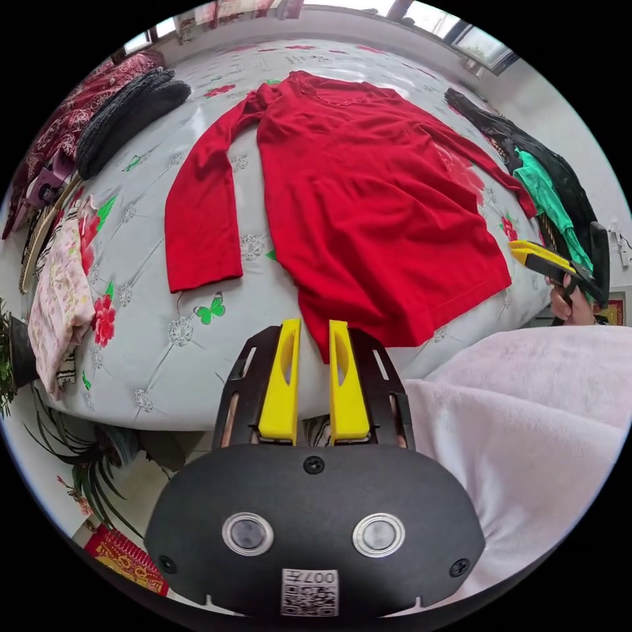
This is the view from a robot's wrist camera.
Point to a bed.
Answer:
(164,343)
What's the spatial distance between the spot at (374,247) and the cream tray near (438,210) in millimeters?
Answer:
no cream tray in this image
Give a pixel on a red shirt, and its distance along the optical axis in millimeters.
Answer:
(370,210), 175 millimeters
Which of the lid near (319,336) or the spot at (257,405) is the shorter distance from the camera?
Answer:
not in frame
